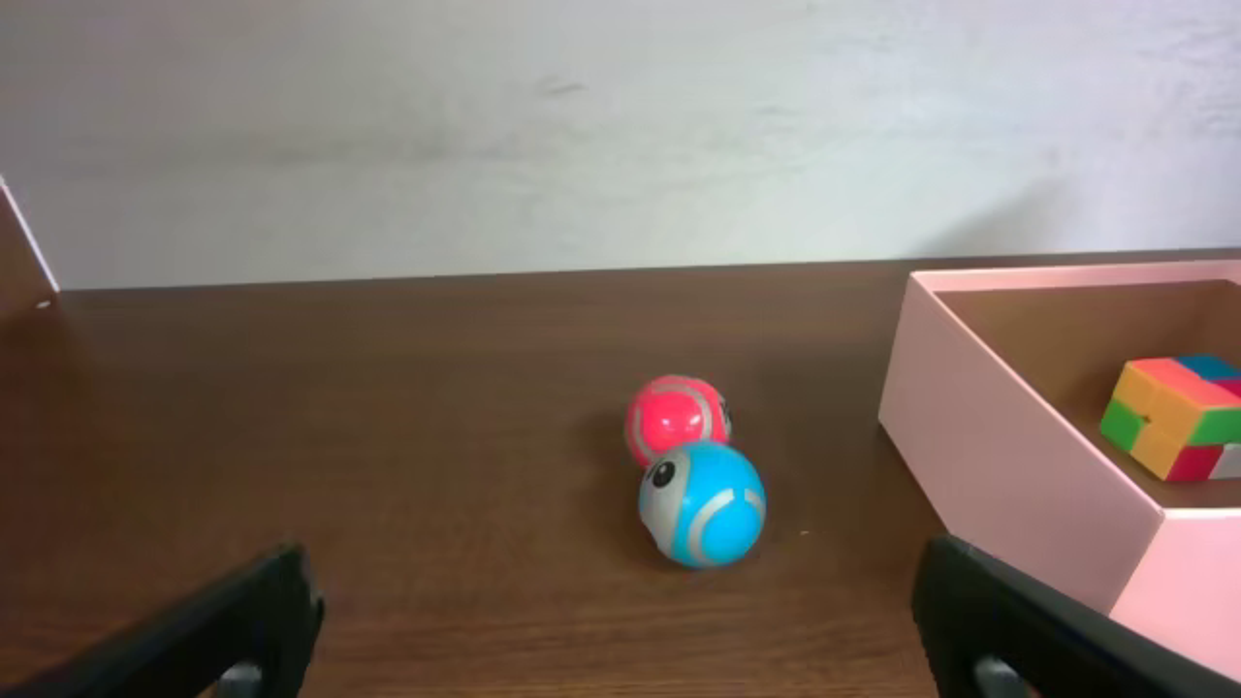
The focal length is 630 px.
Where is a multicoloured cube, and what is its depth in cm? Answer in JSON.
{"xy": [1174, 410], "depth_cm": 33.3}
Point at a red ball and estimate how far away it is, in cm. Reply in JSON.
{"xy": [679, 408], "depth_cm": 33.1}
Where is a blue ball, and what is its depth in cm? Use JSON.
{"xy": [700, 497], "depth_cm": 27.5}
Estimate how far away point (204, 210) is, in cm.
59.0
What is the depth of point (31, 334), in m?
0.543
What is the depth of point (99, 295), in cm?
61.0
